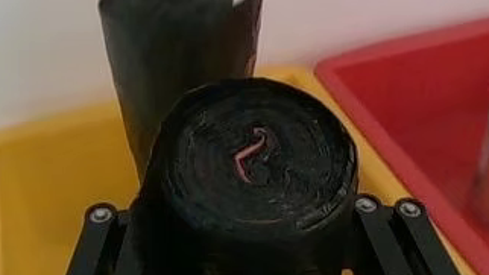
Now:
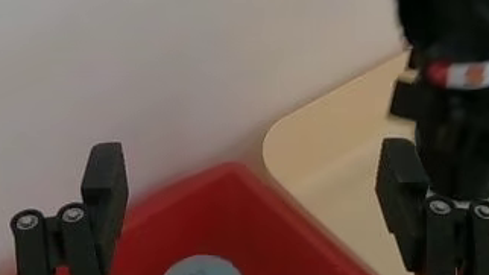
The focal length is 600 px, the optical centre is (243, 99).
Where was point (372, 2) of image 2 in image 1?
out of view
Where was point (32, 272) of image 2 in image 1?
on the gripper
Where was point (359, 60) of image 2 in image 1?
out of view
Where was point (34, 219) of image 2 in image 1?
on the gripper
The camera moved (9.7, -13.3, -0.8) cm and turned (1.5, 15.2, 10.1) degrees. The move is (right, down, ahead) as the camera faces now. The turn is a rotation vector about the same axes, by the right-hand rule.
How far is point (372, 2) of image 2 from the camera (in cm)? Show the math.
In image 1: out of view, so can't triangulate
Depth ~ 52.0 cm
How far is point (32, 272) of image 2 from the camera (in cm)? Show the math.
In image 1: it moves with the camera, so can't triangulate
Depth ~ 13.4 cm
